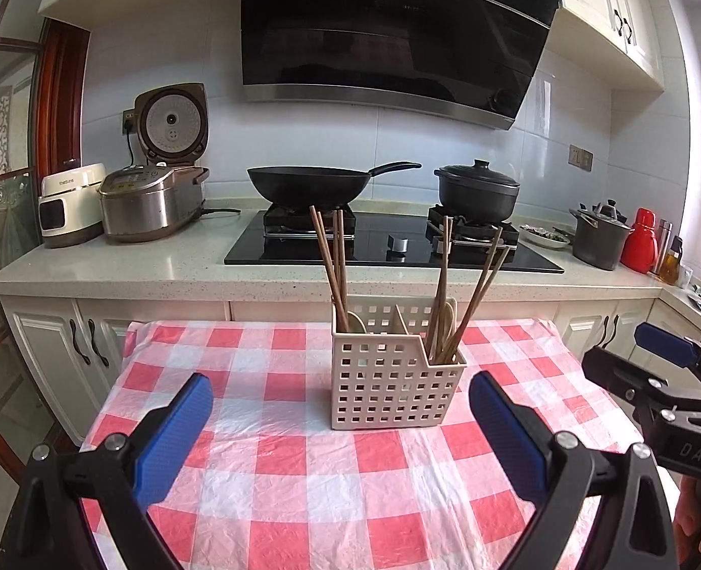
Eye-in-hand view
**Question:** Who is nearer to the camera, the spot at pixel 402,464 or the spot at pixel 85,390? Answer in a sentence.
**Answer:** The closer one is the spot at pixel 402,464.

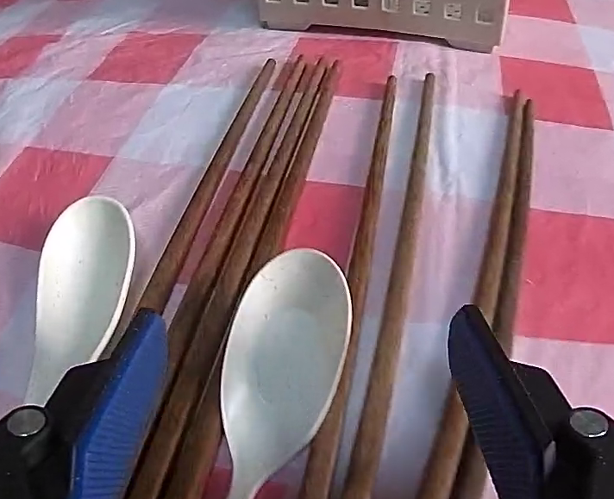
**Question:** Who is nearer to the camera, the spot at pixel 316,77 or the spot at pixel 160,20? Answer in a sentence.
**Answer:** The closer one is the spot at pixel 316,77.

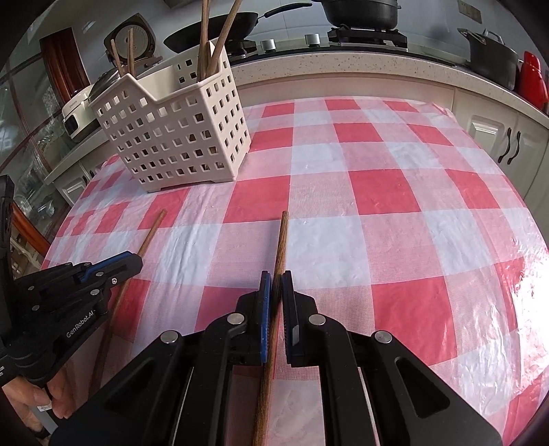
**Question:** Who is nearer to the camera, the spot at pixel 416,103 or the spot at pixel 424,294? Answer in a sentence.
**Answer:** The closer one is the spot at pixel 424,294.

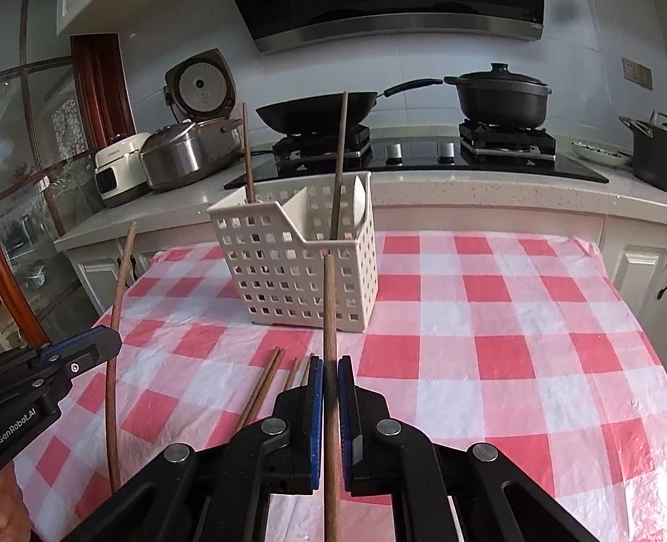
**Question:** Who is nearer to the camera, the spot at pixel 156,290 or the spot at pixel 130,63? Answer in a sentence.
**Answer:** The closer one is the spot at pixel 156,290.

